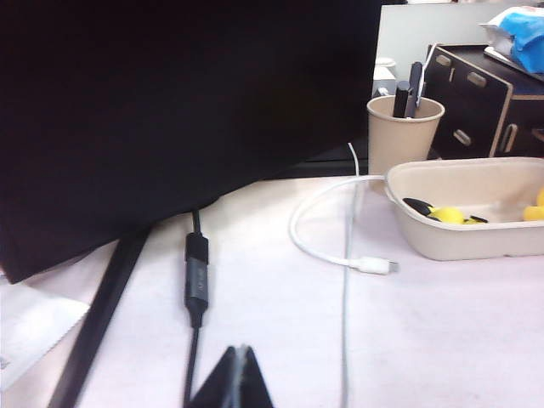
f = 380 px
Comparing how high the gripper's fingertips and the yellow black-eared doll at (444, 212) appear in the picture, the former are lower.
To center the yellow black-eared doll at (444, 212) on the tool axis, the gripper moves 6 in to the right and 4 in down.
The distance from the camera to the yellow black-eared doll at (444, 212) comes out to 13 in.
